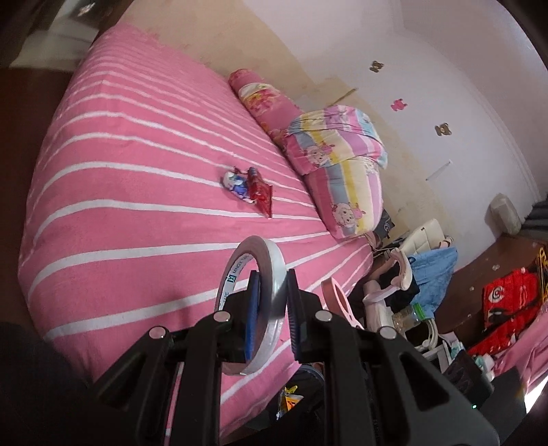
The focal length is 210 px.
**How far into the scene is the red snack wrapper located at 261,192, counting from the camera (cm)?**
43.9 cm.

**How far is it from the crumpled blue-and-white wrapper located at 235,180 over to the pink striped bed located at 137,192 (cm)?**
20.4 cm.

**So how far is the folded quilt located at 337,161 from the red snack wrapper located at 261,192 (cm)?**
50.4 cm.

**For this image, determine the depth of the folded quilt located at 337,161. Use cm.**
80.6 cm.

**how far between the spot at pixel 232,210 and the spot at pixel 421,248
Use cm.**
138.4 cm.

